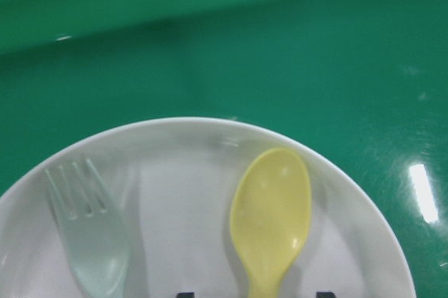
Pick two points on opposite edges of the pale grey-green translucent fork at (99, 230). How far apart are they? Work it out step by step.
Physical size ≈ 2.6 cm
Opposite edges: (62, 241), (123, 224)
Apparent size = √((123 − 62)² + (241 − 224)²) = 63 px
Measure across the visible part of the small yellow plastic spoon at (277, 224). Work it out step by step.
Physical size ≈ 3.4 cm
Opposite edges: (229, 224), (309, 224)
Apparent size = 309 − 229 = 80 px
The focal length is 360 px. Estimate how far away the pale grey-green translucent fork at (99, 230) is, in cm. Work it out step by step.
Distance = focal length × physical size ÷ apparent size = 360 × 2.6 ÷ 63 = 14.9 cm
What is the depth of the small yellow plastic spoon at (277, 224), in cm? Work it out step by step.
Distance = focal length × physical size ÷ apparent size = 360 × 3.4 ÷ 80 = 15.3 cm
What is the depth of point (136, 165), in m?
0.15
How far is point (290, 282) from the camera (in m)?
0.16
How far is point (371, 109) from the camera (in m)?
0.17
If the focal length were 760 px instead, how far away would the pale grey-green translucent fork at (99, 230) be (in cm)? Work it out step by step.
Distance = focal length × physical size ÷ apparent size = 760 × 2.6 ÷ 63 = 31.4 cm
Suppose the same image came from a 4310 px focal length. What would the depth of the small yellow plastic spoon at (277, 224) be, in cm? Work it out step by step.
Distance = focal length × physical size ÷ apparent size = 4310 × 3.4 ÷ 80 = 183.2 cm
